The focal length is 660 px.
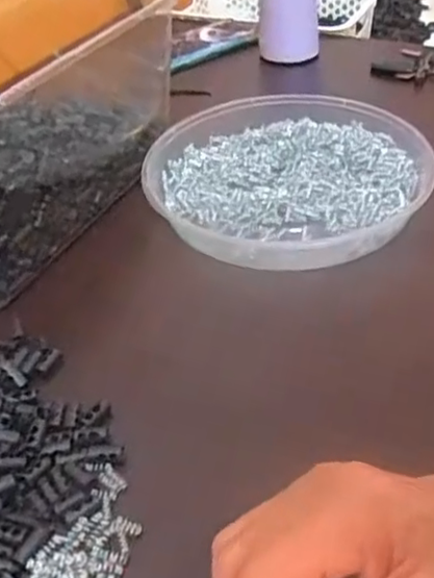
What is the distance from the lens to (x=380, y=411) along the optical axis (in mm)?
511

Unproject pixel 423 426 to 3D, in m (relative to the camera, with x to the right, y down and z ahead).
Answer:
(0.160, 0.105, 0.500)

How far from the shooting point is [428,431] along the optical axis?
0.499m

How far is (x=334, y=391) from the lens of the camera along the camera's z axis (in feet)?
1.683

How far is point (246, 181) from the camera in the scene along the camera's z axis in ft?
1.861

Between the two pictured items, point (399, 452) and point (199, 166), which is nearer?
point (399, 452)

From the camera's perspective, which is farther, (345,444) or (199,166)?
(199,166)

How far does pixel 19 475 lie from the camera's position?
1.187 feet

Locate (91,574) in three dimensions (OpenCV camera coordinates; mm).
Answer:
(-57, 132, 324)

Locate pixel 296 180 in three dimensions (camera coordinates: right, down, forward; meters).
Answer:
(0.070, -0.094, 0.555)

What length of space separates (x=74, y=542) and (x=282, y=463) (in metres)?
0.207

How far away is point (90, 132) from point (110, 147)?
0.024 m

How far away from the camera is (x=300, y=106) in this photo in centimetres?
61.5

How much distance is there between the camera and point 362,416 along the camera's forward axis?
20.11 inches

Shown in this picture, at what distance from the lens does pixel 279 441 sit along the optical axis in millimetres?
510

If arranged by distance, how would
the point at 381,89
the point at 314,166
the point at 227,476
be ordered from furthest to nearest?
1. the point at 381,89
2. the point at 314,166
3. the point at 227,476

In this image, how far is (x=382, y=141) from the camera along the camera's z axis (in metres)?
0.565

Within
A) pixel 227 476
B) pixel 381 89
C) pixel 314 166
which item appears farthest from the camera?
pixel 381 89

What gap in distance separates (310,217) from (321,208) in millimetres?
13

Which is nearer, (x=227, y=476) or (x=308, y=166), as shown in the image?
(x=227, y=476)

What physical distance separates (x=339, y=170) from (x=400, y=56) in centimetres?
28.4

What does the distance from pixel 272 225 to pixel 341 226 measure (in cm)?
5.6

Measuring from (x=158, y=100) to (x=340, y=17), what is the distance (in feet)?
1.509
